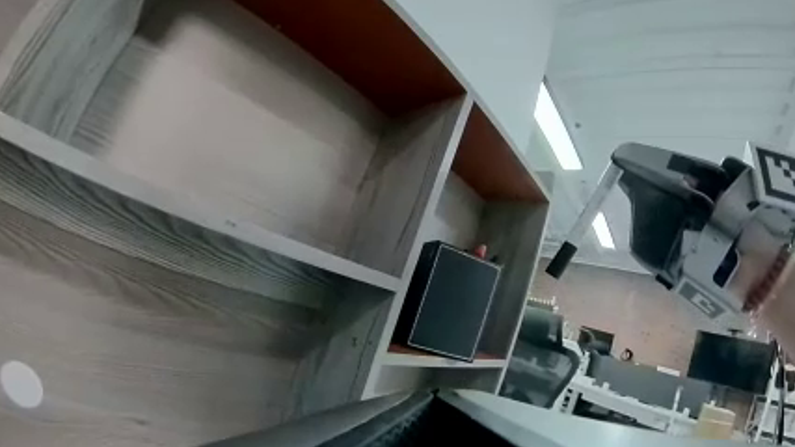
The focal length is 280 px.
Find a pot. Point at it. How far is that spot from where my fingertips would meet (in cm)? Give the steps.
Where the fingertips would meet: at (450, 385), depth: about 11.0 cm
Pot: at (453, 300), depth: about 29.9 cm
Forward = object depth - fingertip depth = 29.9 - 11.0 = 18.9 cm
Right of the fingertips: about 1.6 cm
Down from the fingertips: about -0.5 cm
Straight-line distance = sqrt(forward^2 + right^2 + down^2) = sqrt(18.9^2 + 1.6^2 + (-0.5)^2) = 19.0 cm
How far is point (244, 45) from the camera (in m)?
0.215
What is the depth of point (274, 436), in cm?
6.4
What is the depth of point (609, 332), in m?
4.017
